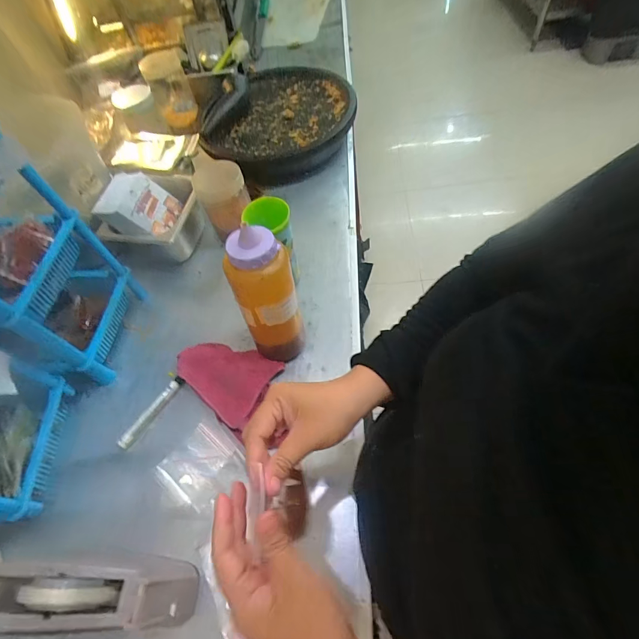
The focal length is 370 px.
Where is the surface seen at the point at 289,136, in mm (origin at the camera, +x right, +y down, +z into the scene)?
(-68, -416, 837)

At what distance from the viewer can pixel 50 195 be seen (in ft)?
1.609

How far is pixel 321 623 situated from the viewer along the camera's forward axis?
0.823 feet

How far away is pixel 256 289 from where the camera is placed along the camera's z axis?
17.97 inches

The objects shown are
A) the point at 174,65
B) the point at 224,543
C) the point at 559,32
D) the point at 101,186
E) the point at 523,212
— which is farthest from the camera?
the point at 523,212

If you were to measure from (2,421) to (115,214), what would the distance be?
0.364 meters

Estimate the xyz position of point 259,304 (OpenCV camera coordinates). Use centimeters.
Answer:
(-7.7, -1.9, 47.3)

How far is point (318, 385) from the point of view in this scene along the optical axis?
33.7cm

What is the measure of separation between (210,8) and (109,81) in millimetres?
338

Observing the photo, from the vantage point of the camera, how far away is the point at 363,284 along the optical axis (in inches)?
56.89

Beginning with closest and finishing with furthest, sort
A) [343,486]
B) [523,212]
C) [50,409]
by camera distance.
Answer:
1. [343,486]
2. [50,409]
3. [523,212]

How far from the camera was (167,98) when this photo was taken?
3.150 ft

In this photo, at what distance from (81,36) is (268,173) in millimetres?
736

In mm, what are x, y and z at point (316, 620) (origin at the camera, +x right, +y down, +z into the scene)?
(-2, 205, 251)

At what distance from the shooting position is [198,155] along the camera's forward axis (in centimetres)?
72.7

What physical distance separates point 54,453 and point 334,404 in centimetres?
48.5

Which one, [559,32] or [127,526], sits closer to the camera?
[127,526]

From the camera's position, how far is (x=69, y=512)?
1.699 feet

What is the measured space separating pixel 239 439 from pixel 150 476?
0.479 feet

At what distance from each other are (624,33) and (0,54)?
8.999ft

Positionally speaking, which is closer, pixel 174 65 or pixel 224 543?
pixel 224 543

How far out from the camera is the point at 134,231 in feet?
2.208

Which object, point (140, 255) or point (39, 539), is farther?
point (140, 255)
